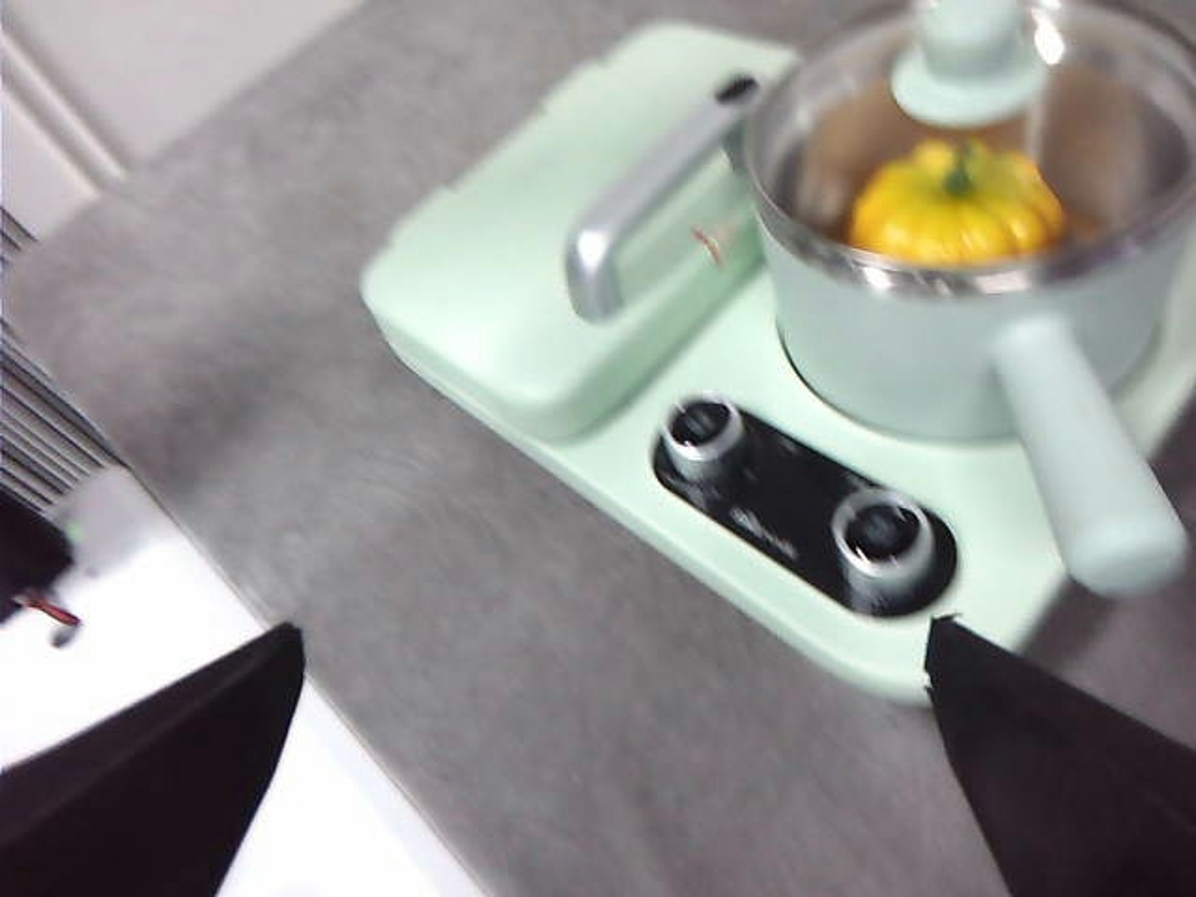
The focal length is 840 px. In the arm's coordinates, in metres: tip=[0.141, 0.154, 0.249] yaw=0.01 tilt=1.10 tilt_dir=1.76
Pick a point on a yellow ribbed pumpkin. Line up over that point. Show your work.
Yellow ribbed pumpkin: pixel (957, 204)
Spot straight below the gripper: below the image
Error right in the image: about 0.101 m
Error up in the image: about 0.232 m
Image right, in the arm's axes = (cos(yaw), sin(yaw)) = (cos(0.01), sin(0.01)) = (1.000, 0.010)
Image up, in the arm's axes = (-sin(yaw), cos(yaw)) = (-0.010, 1.000)
Move = error right * image right + error up * image up = 0.101 * (1.000, 0.010) + 0.232 * (-0.010, 1.000) = (0.099, 0.233) m
Target = tip + move = (0.141, 0.154) + (0.099, 0.233) = (0.240, 0.387) m
Length of the move = sqrt(0.099^2 + 0.233^2) = 0.253 m
Lined up already (within 0.02 m)? 0.253 >= 0.02, so no
